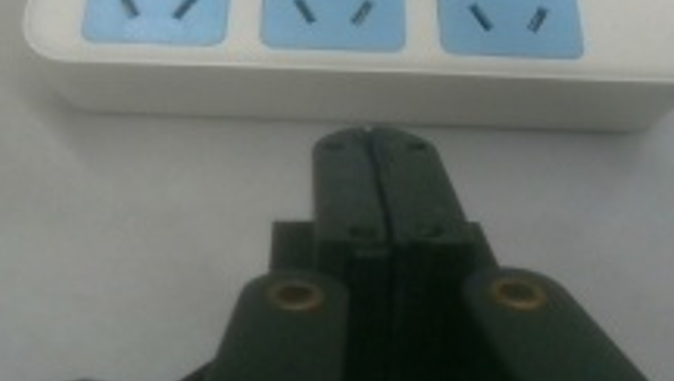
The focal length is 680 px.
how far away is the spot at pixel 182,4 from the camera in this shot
15.8 cm.
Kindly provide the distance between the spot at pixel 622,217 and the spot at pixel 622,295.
2.0 cm.
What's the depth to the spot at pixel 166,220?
17.0 cm.
